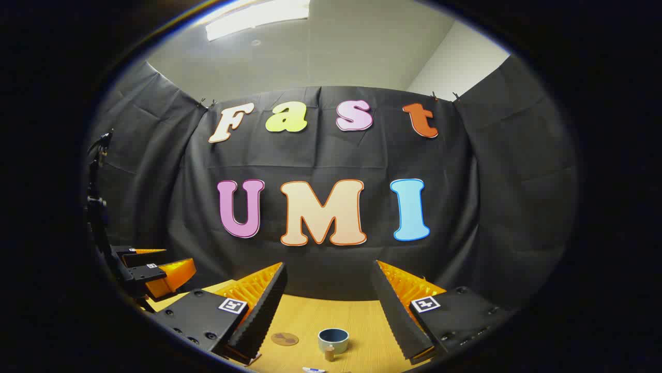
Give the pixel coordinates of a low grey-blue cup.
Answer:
(332, 340)

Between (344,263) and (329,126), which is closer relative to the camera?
(344,263)

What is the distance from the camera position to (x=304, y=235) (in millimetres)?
699

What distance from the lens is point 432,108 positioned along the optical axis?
101.3cm

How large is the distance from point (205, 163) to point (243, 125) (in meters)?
0.351

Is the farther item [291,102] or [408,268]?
[291,102]

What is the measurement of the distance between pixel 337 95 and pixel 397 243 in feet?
3.668

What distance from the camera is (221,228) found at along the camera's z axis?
2.292 feet

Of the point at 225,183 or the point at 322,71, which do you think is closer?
the point at 225,183

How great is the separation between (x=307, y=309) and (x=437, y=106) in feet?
5.715

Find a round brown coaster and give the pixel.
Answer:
(285,338)

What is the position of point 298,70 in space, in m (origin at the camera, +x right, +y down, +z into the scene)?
(-0.479, -1.932, 1.722)

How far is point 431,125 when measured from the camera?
0.928 m

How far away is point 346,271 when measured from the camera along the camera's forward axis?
0.662 meters

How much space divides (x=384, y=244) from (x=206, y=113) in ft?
5.289

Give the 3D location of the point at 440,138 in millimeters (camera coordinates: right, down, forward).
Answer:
(718, -394, 877)

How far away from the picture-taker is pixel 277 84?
1.916 metres

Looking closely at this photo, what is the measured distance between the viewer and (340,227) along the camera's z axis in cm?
71.0

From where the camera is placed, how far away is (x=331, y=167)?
2.615ft

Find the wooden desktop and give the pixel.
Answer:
(305,316)
